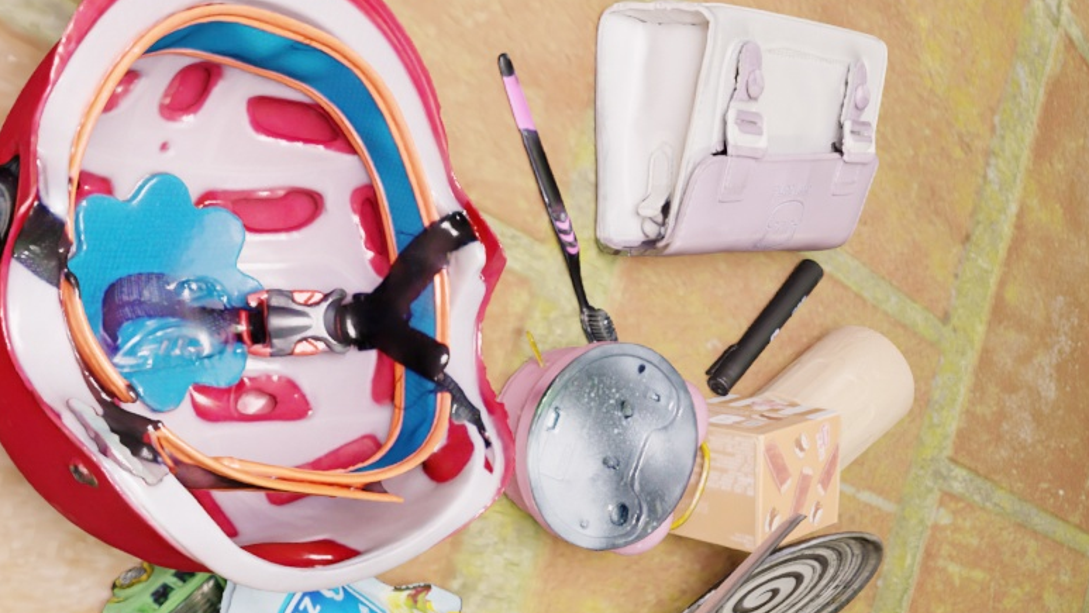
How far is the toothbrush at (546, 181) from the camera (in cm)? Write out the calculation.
Edge pixels: (497, 59), (605, 342)
Real size across the line of sight ≈ 17.1 cm
Size in pixels = √((605 − 497)² + (342 − 59)²) = 303 px
Focal length ≈ 1290 px
Depth = focal length × real size / size in pixels = 1290 × 17.1 / 303 = 72.8 cm
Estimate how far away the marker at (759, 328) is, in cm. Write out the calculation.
Edge pixels: (817, 262), (711, 390)
Real size across the line of sight ≈ 11.6 cm
Size in pixels = √((817 − 711)² + (390 − 262)²) = 166 px
Depth = focal length × real size / size in pixels = 1290 × 11.6 / 166 = 90.1 cm
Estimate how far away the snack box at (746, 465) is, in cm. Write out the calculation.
Edge pixels: (677, 510), (839, 510)
Real size across the line of sight ≈ 10.6 cm
Size in pixels = 839 − 677 = 162 px
Depth = focal length × real size / size in pixels = 1290 × 10.6 / 162 = 84.4 cm
